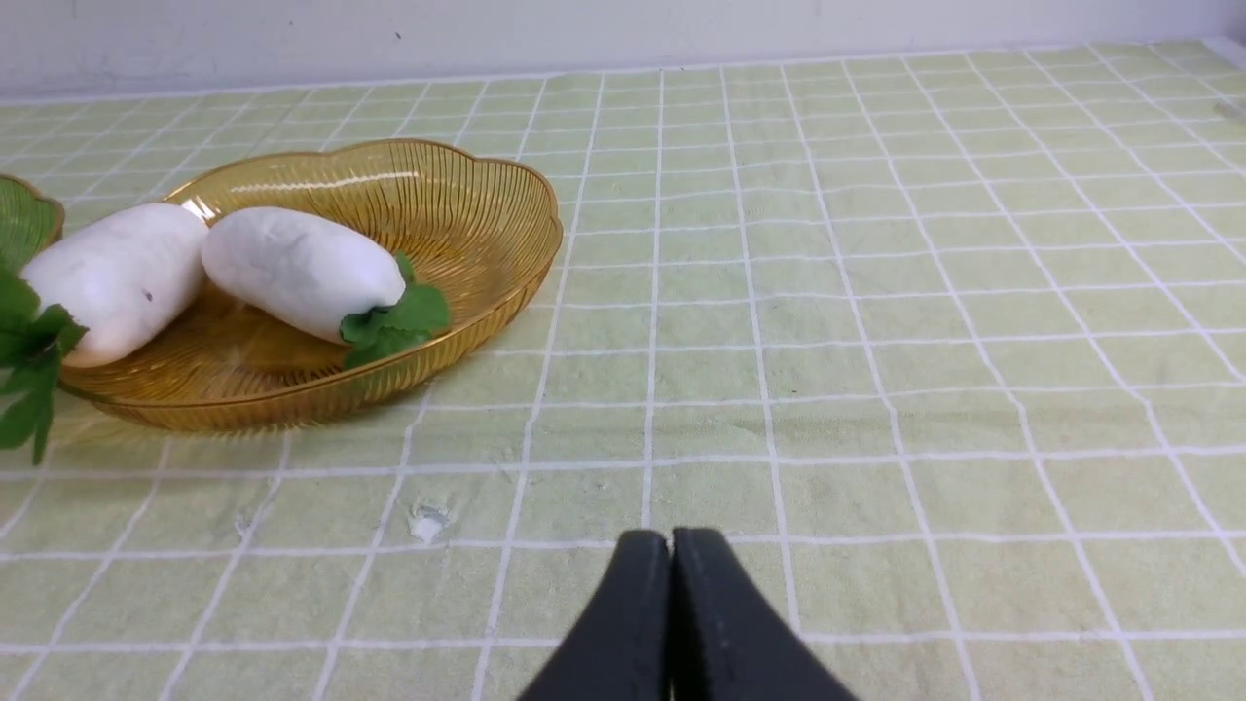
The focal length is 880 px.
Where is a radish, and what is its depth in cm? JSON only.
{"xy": [296, 264], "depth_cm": 38.6}
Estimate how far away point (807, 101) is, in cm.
64.1
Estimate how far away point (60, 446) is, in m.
0.370
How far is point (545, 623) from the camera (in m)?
0.283
